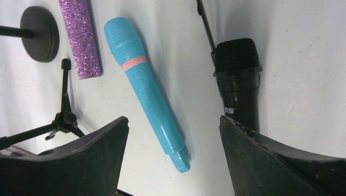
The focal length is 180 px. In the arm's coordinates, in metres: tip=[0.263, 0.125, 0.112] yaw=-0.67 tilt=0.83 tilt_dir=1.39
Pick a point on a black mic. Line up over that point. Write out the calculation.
Black mic: at (238, 81)
Where the gripper would land: (207, 100)
Gap right in the image ≈ 0.043 m
Gap up in the image ≈ 0.029 m
Image right, in the arm's axes = (cos(yaw), sin(yaw)) = (cos(-0.67), sin(-0.67)) = (0.784, -0.621)
Image up, in the arm's axes = (-sin(yaw), cos(yaw)) = (0.621, 0.784)
Move = gap right × image right + gap up × image up = 0.043 × (0.784, -0.621) + 0.029 × (0.621, 0.784) = (0.052, -0.004) m
New position = tip + move = (0.263, 0.125) + (0.052, -0.004) = (0.315, 0.121) m
Distance to move = √(0.052² + (-0.004)²) = 0.052 m
Lined up to begin with (within 0.02 m)? 0.052 ≥ 0.02, so no
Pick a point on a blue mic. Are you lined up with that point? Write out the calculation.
Blue mic: at (146, 85)
Where the gripper would land: (207, 100)
Gap right in the image ≈ -0.076 m
Gap up in the image ≈ 0.019 m
Image right, in the arm's axes = (cos(yaw), sin(yaw)) = (cos(-0.67), sin(-0.67)) = (0.784, -0.621)
Image up, in the arm's axes = (-sin(yaw), cos(yaw)) = (0.621, 0.784)
Move = gap right × image right + gap up × image up = -0.076 × (0.784, -0.621) + 0.019 × (0.621, 0.784) = (-0.048, 0.062) m
New position = tip + move = (0.263, 0.125) + (-0.048, 0.062) = (0.215, 0.187) m
Distance to move = √((-0.048)² + 0.062²) = 0.078 m
Lined up (within 0.02 m)? 0.078 ≥ 0.02, so no
